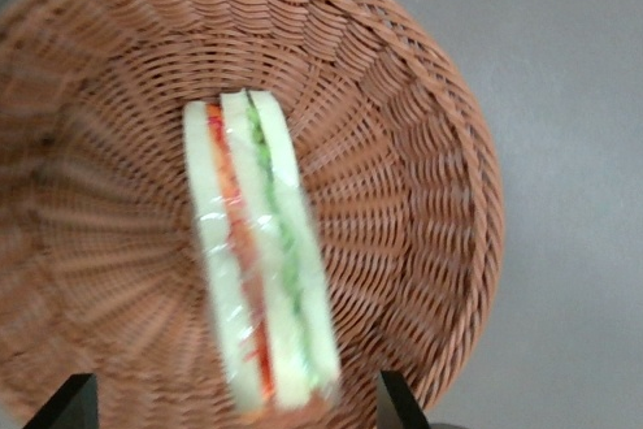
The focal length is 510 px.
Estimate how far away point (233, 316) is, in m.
0.20
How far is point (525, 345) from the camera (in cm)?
32.9
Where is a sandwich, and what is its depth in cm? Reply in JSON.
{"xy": [257, 252], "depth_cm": 21.1}
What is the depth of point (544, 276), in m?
0.32
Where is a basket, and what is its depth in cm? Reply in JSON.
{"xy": [43, 190], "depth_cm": 28.3}
